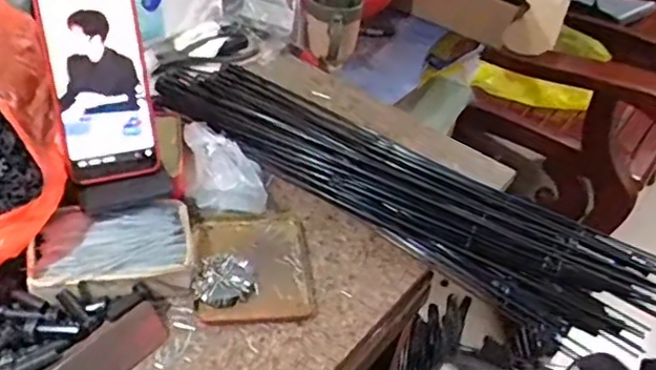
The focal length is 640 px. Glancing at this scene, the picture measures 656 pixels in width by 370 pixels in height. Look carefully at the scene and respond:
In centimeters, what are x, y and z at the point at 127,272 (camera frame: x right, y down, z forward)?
(-16.3, 7.1, 52.1)

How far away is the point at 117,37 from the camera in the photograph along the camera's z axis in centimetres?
53.8

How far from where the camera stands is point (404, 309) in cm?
59.5

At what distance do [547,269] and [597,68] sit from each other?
87.7cm

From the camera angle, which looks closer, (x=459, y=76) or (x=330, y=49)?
(x=330, y=49)

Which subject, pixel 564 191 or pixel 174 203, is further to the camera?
pixel 564 191

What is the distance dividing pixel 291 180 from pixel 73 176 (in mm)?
219

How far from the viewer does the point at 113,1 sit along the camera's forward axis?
530mm

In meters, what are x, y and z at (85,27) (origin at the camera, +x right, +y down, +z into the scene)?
(-0.198, -0.128, 0.524)

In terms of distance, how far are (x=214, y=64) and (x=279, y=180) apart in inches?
8.62

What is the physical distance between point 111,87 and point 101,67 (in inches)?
0.72

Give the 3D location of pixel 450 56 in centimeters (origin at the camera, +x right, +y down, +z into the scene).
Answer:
(23.3, -24.4, 121.2)

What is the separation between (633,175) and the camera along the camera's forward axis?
1506mm

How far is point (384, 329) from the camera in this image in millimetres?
576

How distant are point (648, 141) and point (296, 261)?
4.181ft

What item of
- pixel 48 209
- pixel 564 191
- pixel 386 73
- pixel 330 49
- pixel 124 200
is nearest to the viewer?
pixel 48 209

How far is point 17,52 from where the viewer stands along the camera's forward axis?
0.540 meters

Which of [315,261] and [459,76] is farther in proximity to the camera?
[459,76]

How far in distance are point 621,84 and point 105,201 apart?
1.082 meters

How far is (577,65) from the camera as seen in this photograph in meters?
1.319

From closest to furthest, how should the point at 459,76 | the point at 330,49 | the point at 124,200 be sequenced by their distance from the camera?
1. the point at 124,200
2. the point at 330,49
3. the point at 459,76

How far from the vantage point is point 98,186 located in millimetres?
558

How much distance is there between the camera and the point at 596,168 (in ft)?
5.045
